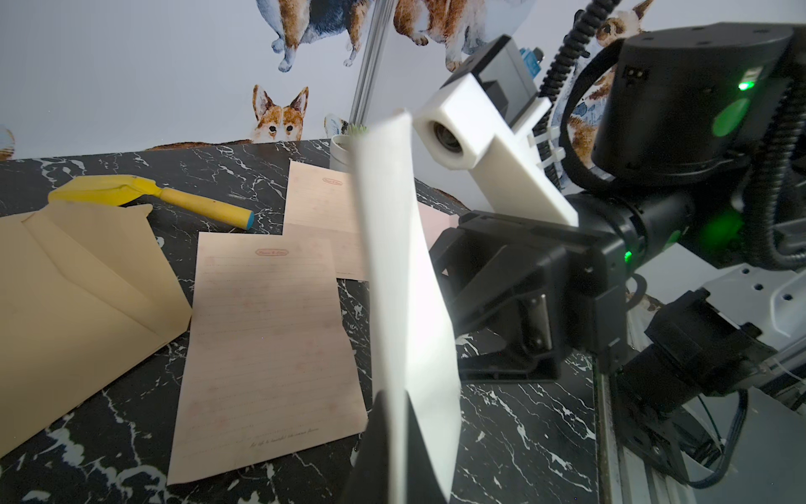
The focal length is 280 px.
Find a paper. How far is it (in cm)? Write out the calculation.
Position in the image: (270, 397)
Edge pixels: (266, 459), (285, 236)
Span in the image = sqrt((285 - 266)^2 + (459 - 236)^2) = 224 px
Real span ≈ 20.1 cm
Distance from the camera = focal length * real span / span in the image = 280 * 20.1 / 224 = 25.1 cm
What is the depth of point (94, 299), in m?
0.24
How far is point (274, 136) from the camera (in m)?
0.65
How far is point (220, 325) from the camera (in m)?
0.26
